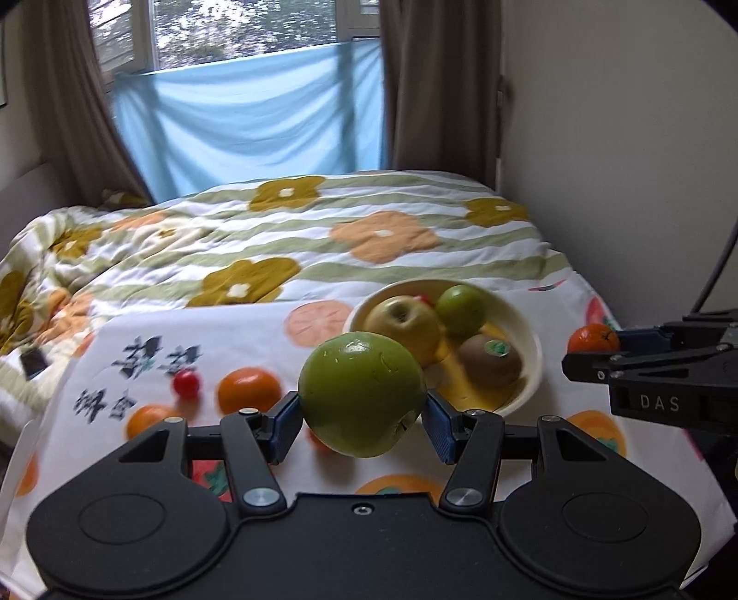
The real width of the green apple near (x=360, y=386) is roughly 47 millimetres.
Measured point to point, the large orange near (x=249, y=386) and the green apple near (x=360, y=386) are 183 millimetres apart.
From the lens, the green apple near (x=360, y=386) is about 119 millimetres away.
